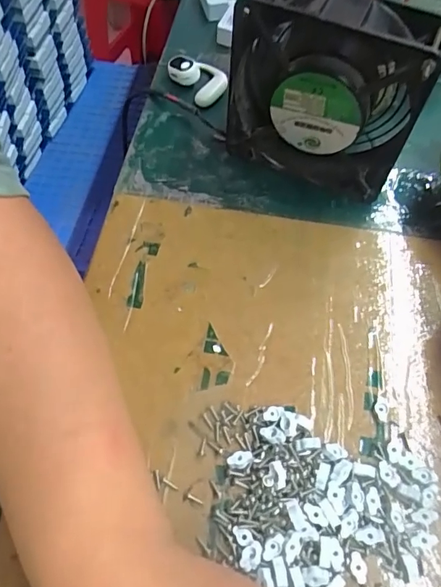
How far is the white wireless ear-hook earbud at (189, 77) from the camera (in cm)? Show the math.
Opposite edges: (173, 56), (216, 101)
True size ≈ 5.3 cm
Apparent size = √((216 − 173)² + (101 − 56)²) = 62 px
Focal length ≈ 470 px
Depth = focal length × true size ÷ apparent size = 470 × 5.3 ÷ 62 = 40.2 cm
